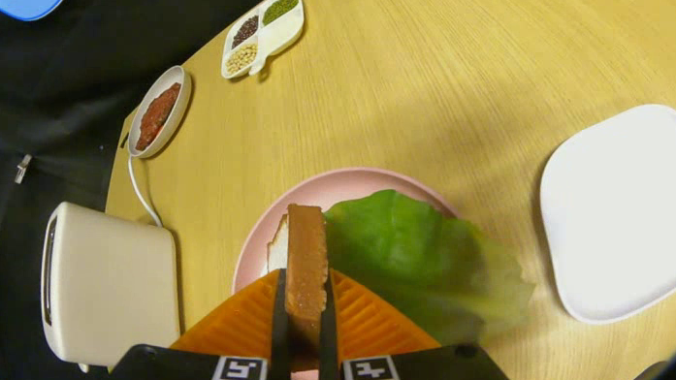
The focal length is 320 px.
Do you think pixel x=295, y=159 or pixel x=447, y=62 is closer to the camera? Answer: pixel x=447, y=62
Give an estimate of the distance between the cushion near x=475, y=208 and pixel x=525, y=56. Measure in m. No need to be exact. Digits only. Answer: Not found
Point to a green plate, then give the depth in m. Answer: Can't see any green plate
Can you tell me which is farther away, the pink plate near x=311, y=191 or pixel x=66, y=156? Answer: pixel x=66, y=156
